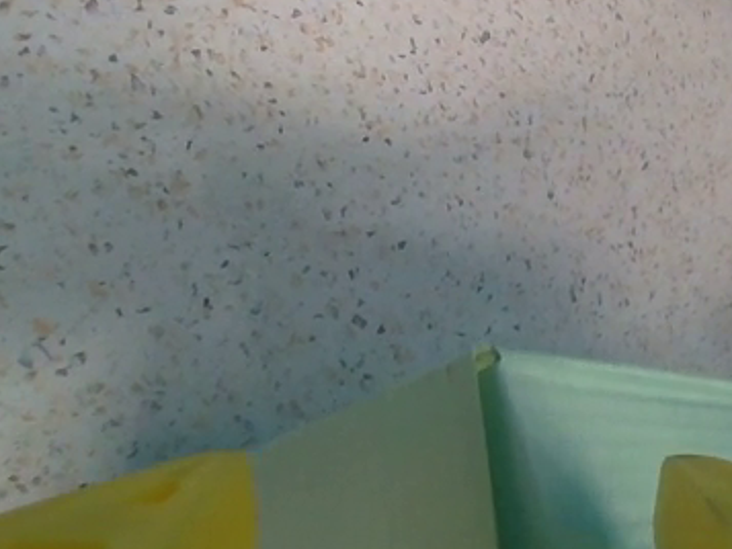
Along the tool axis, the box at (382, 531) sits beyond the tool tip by 0.6 cm.
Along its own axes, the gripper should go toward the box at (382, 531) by 0.9 cm to the left and 1.3 cm down.
